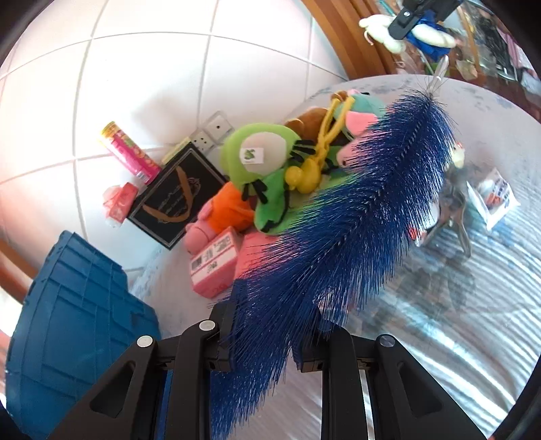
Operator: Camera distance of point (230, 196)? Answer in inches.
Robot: 15in
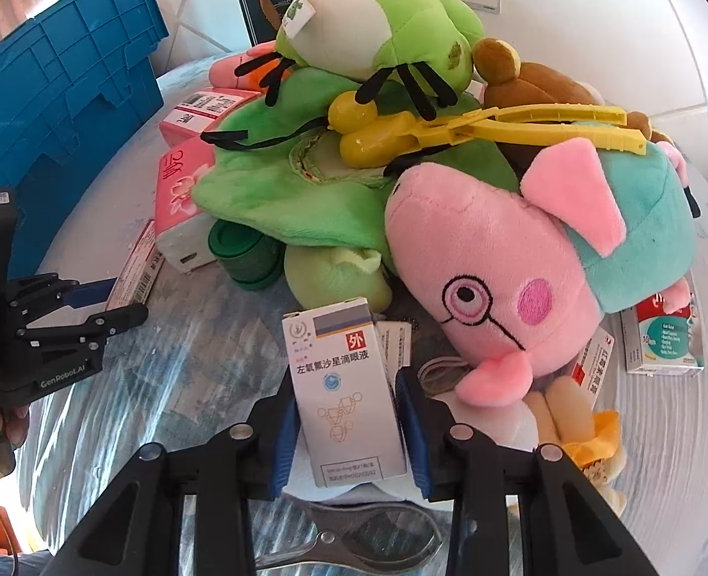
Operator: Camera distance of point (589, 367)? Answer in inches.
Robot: 6in
